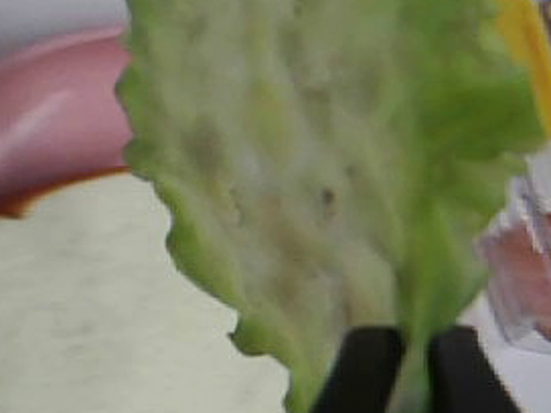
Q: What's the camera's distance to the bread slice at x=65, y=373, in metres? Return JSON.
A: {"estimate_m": 0.304}
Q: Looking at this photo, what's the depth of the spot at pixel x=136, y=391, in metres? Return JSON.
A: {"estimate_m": 0.314}
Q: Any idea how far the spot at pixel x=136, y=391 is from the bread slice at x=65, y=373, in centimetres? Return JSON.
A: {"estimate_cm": 2.2}
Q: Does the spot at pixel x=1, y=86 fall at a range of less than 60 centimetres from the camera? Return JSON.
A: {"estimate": true}
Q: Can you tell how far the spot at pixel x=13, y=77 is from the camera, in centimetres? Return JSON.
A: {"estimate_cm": 30.5}
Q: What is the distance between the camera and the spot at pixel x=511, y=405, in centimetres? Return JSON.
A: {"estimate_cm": 9.5}
